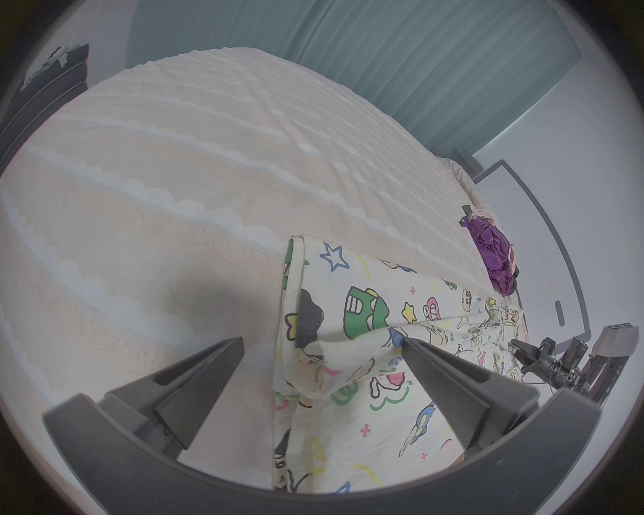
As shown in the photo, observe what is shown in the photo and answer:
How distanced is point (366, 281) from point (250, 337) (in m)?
0.097

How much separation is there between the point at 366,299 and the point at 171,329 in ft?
0.428

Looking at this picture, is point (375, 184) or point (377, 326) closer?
point (377, 326)

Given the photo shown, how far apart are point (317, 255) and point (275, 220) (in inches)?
1.73

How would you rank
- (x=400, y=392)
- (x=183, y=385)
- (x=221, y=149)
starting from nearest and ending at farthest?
(x=183, y=385) < (x=400, y=392) < (x=221, y=149)

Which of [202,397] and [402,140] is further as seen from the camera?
[402,140]

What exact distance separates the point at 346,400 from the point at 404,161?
54.4 cm

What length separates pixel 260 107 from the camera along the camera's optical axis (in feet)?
0.695

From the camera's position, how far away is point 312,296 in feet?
0.375

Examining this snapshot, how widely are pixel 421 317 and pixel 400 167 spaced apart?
37.0cm

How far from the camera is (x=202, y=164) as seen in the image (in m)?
0.124

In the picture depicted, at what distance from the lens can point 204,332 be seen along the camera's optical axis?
80mm

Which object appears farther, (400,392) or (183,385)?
(400,392)

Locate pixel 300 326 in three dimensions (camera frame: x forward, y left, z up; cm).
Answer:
(10.1, 1.2, -4.1)

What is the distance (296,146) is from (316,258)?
0.525ft

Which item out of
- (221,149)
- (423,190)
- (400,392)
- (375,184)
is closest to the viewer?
(400,392)

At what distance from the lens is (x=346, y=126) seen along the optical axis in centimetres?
33.4

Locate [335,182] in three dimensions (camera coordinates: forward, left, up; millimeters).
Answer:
(195, -17, 88)

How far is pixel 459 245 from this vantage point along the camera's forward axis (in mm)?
352

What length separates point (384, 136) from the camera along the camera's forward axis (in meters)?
0.464

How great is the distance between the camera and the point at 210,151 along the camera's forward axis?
13.4 cm

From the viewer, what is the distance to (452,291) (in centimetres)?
22.2

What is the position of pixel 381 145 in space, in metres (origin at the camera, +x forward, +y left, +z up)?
(0.392, -0.156, 0.293)
